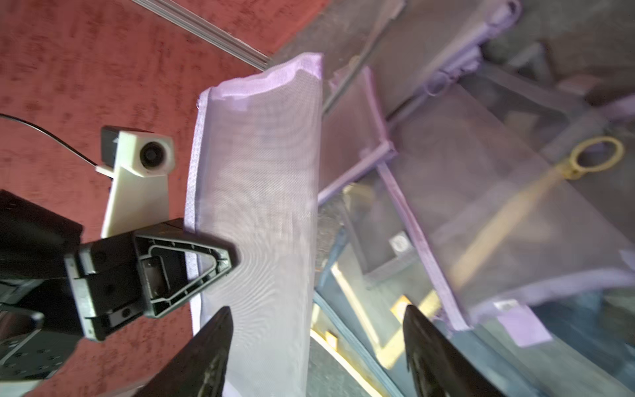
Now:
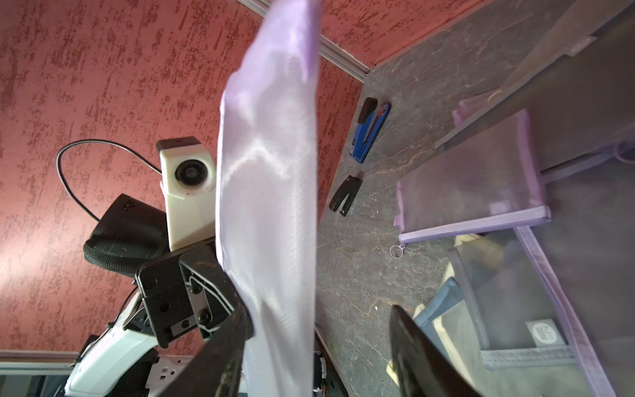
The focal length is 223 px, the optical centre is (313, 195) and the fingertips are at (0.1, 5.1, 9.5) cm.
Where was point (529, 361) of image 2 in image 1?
[393, 270]
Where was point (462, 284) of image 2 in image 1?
[348, 227]
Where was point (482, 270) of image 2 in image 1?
[360, 210]
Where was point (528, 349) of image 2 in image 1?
[392, 261]
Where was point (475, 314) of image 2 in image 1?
[357, 248]
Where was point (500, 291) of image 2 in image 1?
[372, 223]
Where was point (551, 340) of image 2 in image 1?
[404, 247]
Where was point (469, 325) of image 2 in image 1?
[355, 259]
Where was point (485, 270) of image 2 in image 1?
[362, 210]
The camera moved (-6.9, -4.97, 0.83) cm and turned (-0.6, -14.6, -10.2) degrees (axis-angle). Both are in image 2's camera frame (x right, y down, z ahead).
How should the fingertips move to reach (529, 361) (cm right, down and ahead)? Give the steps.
Same point in image 1: (393, 270)
Lens distortion: small
Corrected for the turn = (393, 270) rotated by (0.6, 14.6, 10.2) degrees = (447, 297)
Parallax in x = 447 - 529 = -82 px
Pixels from centre = 447 - 313 = 134 px
Depth = (focal length * move right - pixels from centre * move ahead) / parallax = (223 * (-6.9) - 134 * 0.83) / (-82) = (-1538.7 - 111.22) / (-82) = -1649.92 / (-82) = 20.1 cm
Right of the camera ~ 19.6 cm
Down from the camera ~ 14.0 cm
Offset = (right, down, depth) - fingertips = (19.6, 14.0, 20.1) - (0.1, 5.1, 9.5) = (19.5, 8.9, 10.6) cm
Between the fingers? no
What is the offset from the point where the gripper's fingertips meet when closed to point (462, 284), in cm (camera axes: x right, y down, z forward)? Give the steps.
Same point in image 1: (348, 227)
Lens distortion: small
Corrected for the turn = (348, 227) rotated by (0.6, 14.6, 10.2) degrees = (403, 238)
Parallax in x = 403 - 462 = -59 px
Pixels from centre = 403 - 313 = 90 px
Depth = (focal length * move right - pixels from centre * move ahead) / parallax = (223 * (-6.9) - 90 * 0.83) / (-59) = (-1538.7 - 74.7) / (-59) = -1613.4 / (-59) = 27.3 cm
Right of the camera ~ 18.4 cm
Down from the camera ~ 10.3 cm
Offset = (right, down, depth) - fingertips = (18.4, 10.3, 27.3) - (0.1, 5.1, 9.5) = (18.3, 5.2, 17.8) cm
Between the fingers? no
